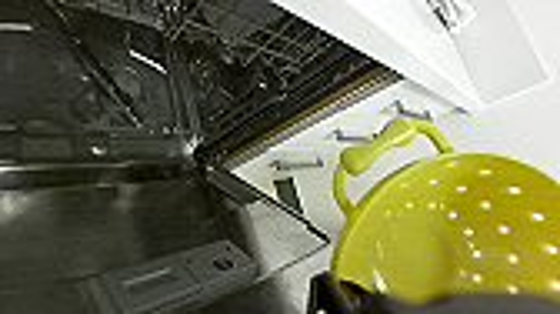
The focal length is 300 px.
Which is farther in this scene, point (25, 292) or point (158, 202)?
point (158, 202)

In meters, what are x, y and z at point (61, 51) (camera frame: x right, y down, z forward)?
(-0.570, -0.275, 0.790)

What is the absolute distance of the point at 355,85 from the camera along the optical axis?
621 mm

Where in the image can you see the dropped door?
(125, 225)

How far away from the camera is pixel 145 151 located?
86.1 cm

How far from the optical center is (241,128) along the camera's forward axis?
82.0cm

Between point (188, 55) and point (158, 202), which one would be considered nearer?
point (158, 202)

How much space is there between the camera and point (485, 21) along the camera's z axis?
2.953 ft

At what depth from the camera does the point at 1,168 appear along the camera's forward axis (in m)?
0.602

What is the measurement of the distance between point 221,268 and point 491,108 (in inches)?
35.68

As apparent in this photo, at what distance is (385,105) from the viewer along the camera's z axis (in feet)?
2.297

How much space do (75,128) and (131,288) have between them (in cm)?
56.9

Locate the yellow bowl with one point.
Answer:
[455, 225]

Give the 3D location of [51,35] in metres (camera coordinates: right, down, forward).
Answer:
(-0.591, -0.316, 0.783)

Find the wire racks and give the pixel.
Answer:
(241, 51)

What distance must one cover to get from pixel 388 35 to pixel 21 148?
0.764 m

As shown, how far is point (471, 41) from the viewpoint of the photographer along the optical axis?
921 millimetres

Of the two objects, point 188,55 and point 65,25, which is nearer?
point 65,25

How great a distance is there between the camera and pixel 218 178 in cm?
84.6

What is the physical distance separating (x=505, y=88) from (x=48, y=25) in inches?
49.67
